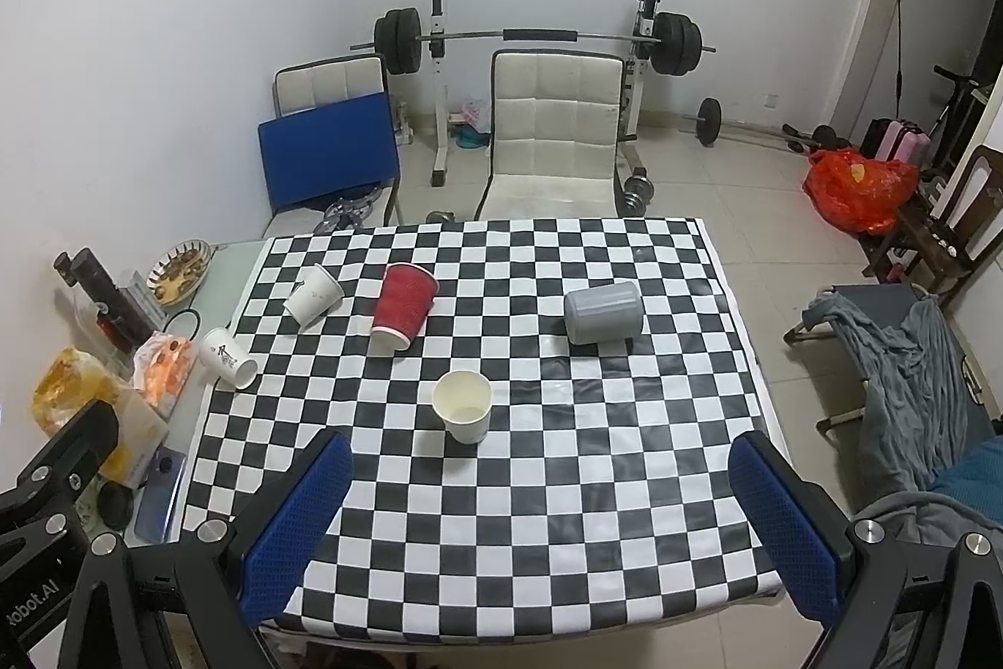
- Pretend the robot grabs the red cup at (402, 307) and brings it to the grey cup at (602, 313). Does the gripper carry it left or right in the frame?
- Right.
- Would the grey cup at (602, 313) be too wide to fit between fingers spread 110mm apart? Answer yes or no.
- No.
- On the screen, which way vertically is the checkered cloth at (543, 539) from the grey cup at (602, 313)? Up or down?
- Down.
